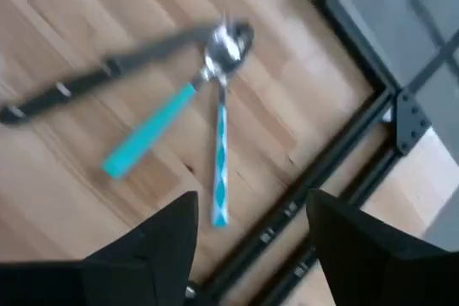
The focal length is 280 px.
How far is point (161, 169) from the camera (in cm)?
26.5
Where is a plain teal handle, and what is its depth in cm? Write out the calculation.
Location: (131, 150)
Endpoints: (109, 173), (194, 88)
Size in the image = sqrt((194 - 109)^2 + (173 - 88)^2) = 120 px
True size: about 10.9 cm
Distance from the camera = focal length * true size / size in the image = 280 * 10.9 / 120 = 25.4 cm
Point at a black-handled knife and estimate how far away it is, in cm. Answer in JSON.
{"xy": [15, 113], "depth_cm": 22.0}
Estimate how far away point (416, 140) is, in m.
0.331
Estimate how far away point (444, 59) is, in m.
1.559
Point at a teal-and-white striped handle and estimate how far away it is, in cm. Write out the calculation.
Location: (219, 212)
Endpoints: (220, 93), (220, 227)
Size in the image = 227 - 93 = 134 px
True size: about 13.3 cm
Distance from the camera = focal length * true size / size in the image = 280 * 13.3 / 134 = 27.8 cm
